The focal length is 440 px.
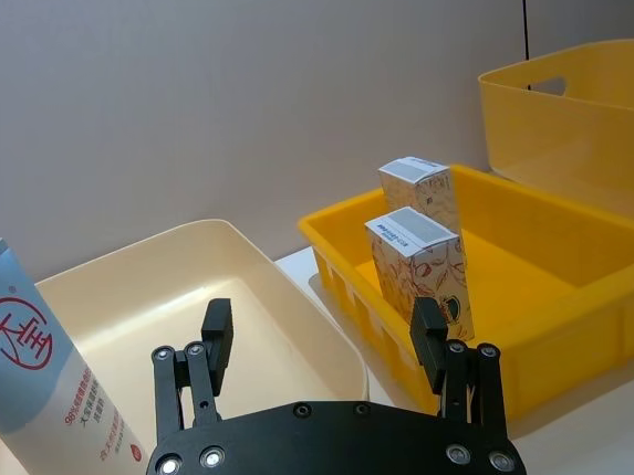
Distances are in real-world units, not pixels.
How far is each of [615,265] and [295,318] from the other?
0.222 m

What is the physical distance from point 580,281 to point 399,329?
17.7cm

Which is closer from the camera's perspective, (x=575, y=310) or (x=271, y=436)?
(x=271, y=436)

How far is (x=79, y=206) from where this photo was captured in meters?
0.421

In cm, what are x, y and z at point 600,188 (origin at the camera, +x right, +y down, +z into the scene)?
(24.8, -4.3, 38.2)

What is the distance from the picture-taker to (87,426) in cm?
21.5

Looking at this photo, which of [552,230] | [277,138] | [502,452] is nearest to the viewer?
[502,452]

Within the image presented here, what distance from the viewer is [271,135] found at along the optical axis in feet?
1.547

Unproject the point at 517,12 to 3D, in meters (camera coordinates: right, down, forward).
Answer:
(0.251, -0.282, 0.541)

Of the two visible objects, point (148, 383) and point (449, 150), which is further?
point (449, 150)

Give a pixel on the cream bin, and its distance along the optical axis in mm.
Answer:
(276, 329), 381 mm

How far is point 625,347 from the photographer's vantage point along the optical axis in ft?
0.856

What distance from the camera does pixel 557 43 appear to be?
0.579 m

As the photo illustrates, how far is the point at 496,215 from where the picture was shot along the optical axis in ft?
1.321

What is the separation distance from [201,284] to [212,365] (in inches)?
13.23

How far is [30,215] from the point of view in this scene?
0.407 m

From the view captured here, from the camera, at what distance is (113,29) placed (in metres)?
0.383
